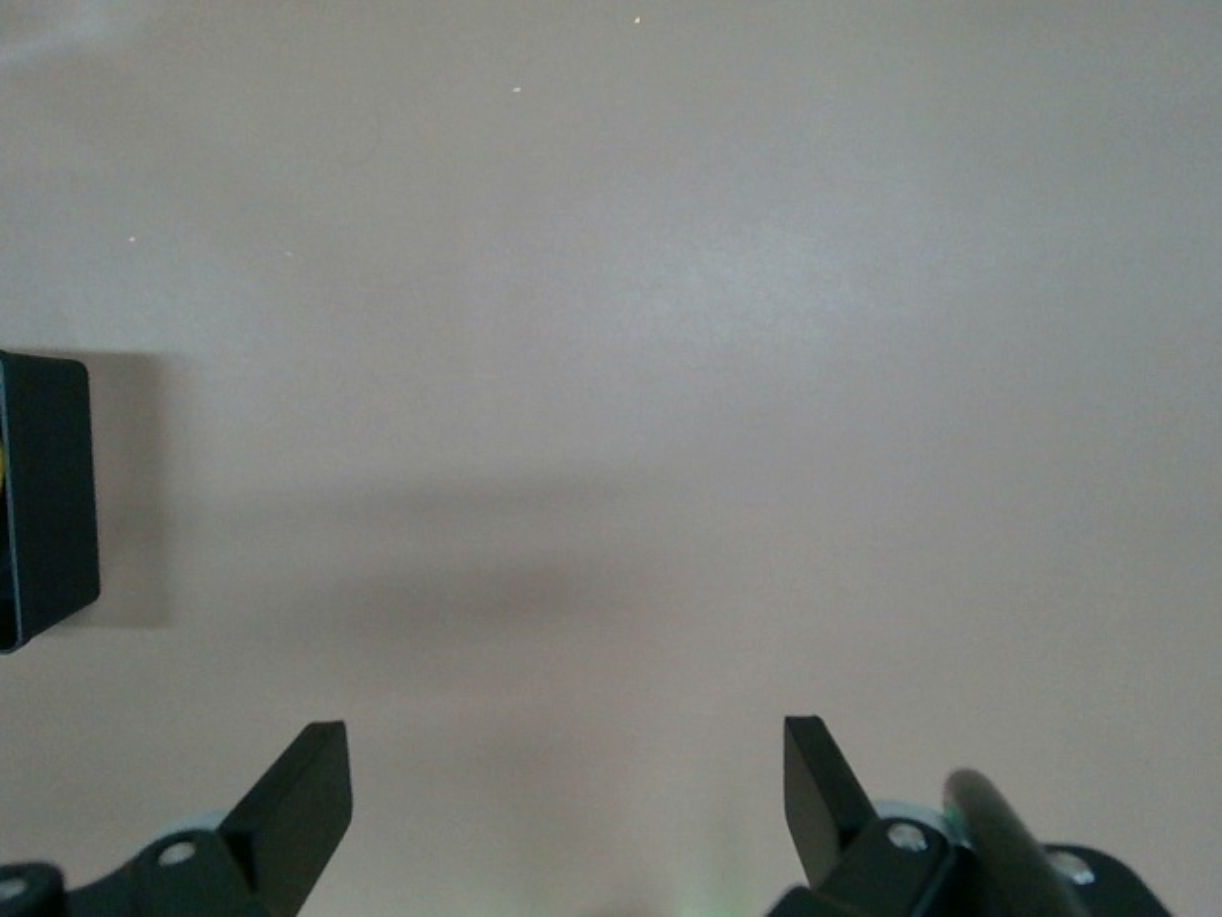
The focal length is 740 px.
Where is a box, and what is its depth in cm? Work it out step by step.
Position in the image: (42, 497)
Edges: (50, 358), (50, 627)
Apparent span = 627 − 358 = 269 px
Real span ≈ 22.0 cm
Depth = focal length × real span / apparent span = 740 × 22.0 / 269 = 60.5 cm
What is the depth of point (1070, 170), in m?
0.603
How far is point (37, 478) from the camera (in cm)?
57.7
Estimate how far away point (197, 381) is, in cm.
64.4
